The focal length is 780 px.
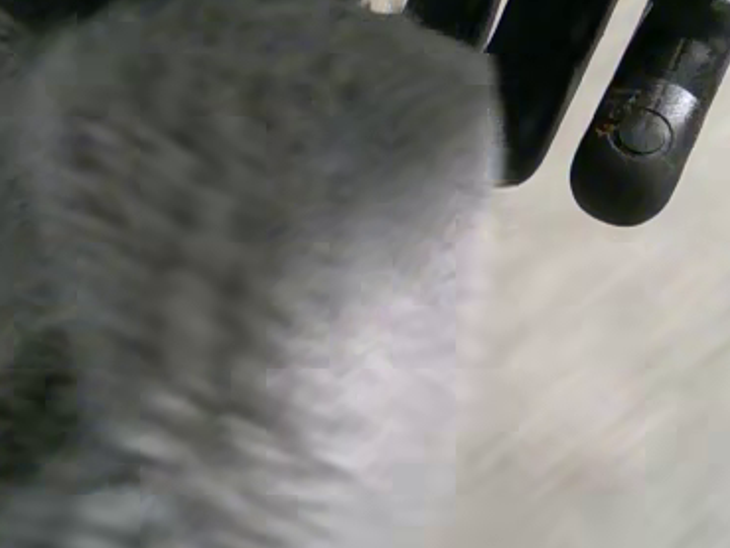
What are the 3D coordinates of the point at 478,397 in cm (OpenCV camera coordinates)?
(8.2, 8.8, 57.1)

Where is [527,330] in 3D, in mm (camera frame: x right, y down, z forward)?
(122, 41, 585)

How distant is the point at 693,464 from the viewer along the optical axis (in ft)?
1.840

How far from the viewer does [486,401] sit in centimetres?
57.1

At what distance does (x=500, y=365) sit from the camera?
1.895 feet

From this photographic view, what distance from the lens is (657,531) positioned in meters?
0.548

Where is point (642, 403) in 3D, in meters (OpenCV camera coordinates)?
(0.203, 0.094, 0.572)

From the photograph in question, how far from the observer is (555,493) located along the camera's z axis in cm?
55.4

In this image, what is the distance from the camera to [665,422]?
568 mm

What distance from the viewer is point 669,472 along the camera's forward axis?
0.559 meters

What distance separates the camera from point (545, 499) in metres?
0.553

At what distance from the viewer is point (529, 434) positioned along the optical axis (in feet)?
1.850
